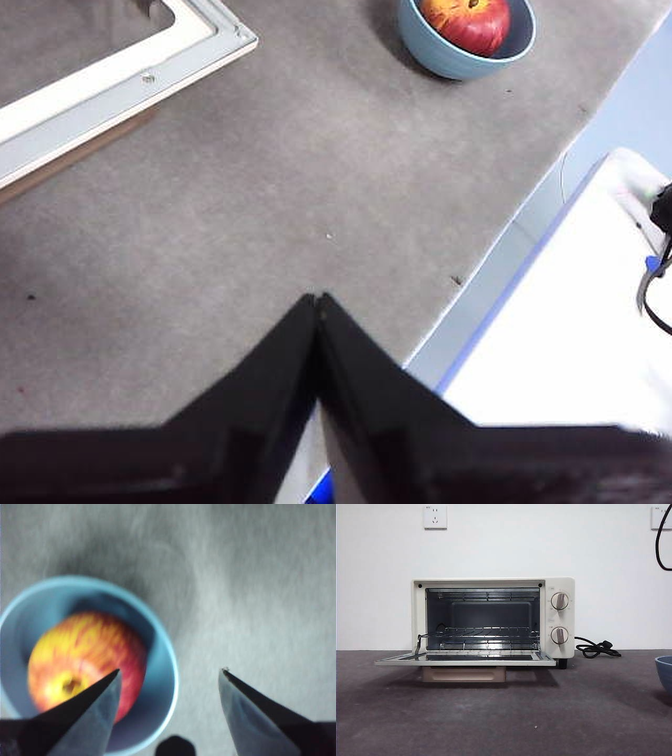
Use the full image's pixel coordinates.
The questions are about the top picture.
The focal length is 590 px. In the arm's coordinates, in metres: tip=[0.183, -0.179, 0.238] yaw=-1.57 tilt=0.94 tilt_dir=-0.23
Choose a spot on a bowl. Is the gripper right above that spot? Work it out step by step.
Bowl: at (426, 37)
Spot straight below the gripper: (193, 469)
Gap right in the picture ≈ 0.143 m
Gap up in the picture ≈ 0.305 m
Picture right, in the arm's axes = (cos(yaw), sin(yaw)) = (cos(-1.57), sin(-1.57)) = (0.001, -1.000)
Picture up, in the arm's axes = (-sin(yaw), cos(yaw)) = (1.000, 0.001)
Move = gap right × picture right + gap up × picture up = 0.143 × (0.001, -1.000) + 0.305 × (1.000, 0.001) = (0.305, -0.143) m
Goal = tip + move = (0.183, -0.179) + (0.305, -0.143) = (0.488, -0.322) m
Distance to move = √(0.305² + (-0.143)²) = 0.337 m
Lined up (within 0.02 m)? 0.337 ≥ 0.02, so no
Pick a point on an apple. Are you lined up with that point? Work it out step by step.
Apple: at (465, 12)
Spot straight below the gripper: (193, 469)
Gap right in the picture ≈ 0.172 m
Gap up in the picture ≈ 0.327 m
Picture right, in the arm's axes = (cos(yaw), sin(yaw)) = (cos(-1.57), sin(-1.57)) = (0.001, -1.000)
Picture up, in the arm's axes = (-sin(yaw), cos(yaw)) = (1.000, 0.001)
Move = gap right × picture right + gap up × picture up = 0.172 × (0.001, -1.000) + 0.327 × (1.000, 0.001) = (0.327, -0.172) m
Goal = tip + move = (0.183, -0.179) + (0.327, -0.172) = (0.510, -0.351) m
Distance to move = √(0.327² + (-0.172)²) = 0.369 m
Lined up (within 0.02 m)? 0.369 ≥ 0.02, so no
